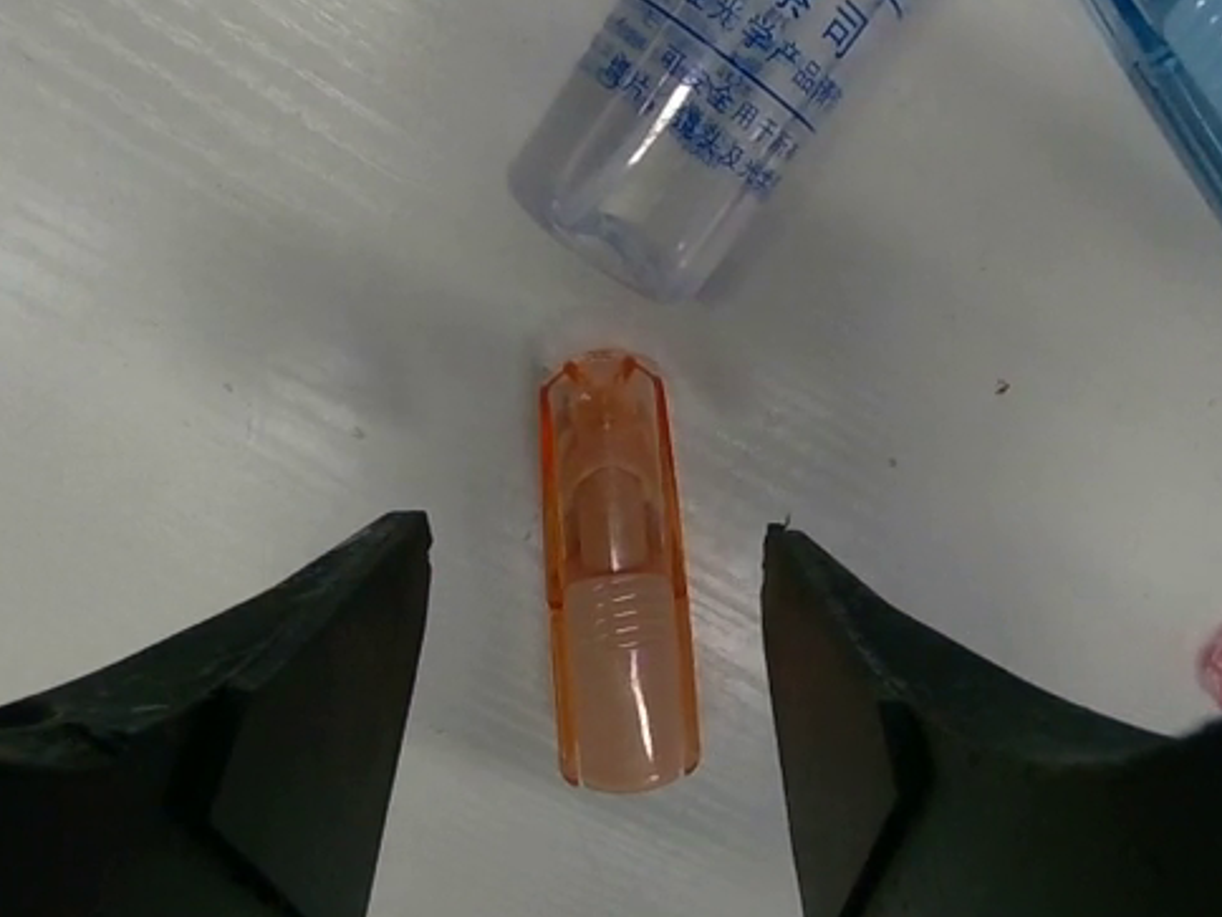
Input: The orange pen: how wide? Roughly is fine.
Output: 0.02 metres
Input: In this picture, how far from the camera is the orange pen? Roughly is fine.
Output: 0.16 metres
